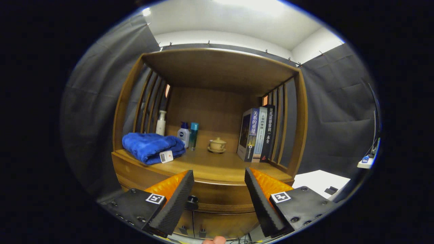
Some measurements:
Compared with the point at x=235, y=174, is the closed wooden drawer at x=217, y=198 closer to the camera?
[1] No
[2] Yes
2

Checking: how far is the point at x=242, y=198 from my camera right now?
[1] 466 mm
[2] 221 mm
2

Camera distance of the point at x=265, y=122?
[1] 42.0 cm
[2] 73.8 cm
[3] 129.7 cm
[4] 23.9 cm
1

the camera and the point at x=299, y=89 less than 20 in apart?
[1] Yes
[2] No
1

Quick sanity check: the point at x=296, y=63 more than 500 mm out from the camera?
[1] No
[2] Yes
2

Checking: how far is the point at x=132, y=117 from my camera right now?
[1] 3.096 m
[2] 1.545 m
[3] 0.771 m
3

